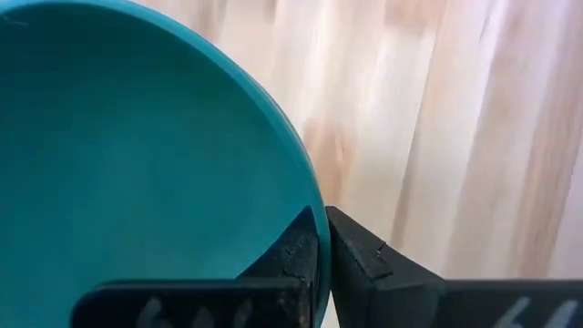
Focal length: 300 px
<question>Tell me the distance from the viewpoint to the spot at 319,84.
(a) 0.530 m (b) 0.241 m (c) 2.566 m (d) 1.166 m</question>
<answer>b</answer>
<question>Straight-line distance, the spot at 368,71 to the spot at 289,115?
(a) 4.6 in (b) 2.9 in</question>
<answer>b</answer>
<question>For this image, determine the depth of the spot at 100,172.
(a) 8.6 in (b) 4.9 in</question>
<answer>b</answer>
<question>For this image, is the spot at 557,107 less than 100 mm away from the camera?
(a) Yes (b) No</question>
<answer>b</answer>
